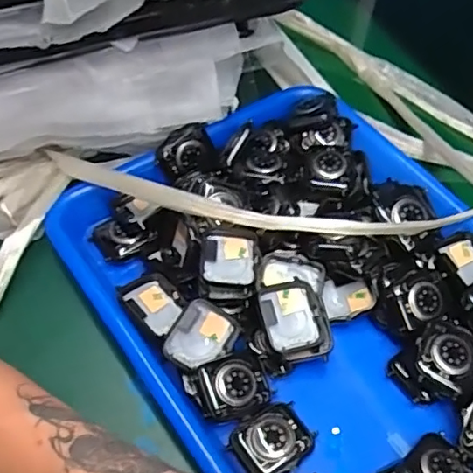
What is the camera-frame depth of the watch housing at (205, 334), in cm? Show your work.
Edge pixels: (221, 309), (181, 367)
True size across the view ~ 4.3 cm
Size in the image = sqrt((221 - 181)**2 + (367 - 309)**2) = 70 px
Focal length ~ 560 px
Distance = focal length * true size / size in the image = 560 * 4.3 / 70 = 34.4 cm
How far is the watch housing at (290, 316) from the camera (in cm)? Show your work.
Edge pixels: (286, 282), (303, 361)
True size across the view ~ 5.0 cm
Size in the image = sqrt((303 - 286)**2 + (361 - 282)**2) = 81 px
Distance = focal length * true size / size in the image = 560 * 5.0 / 81 = 34.6 cm
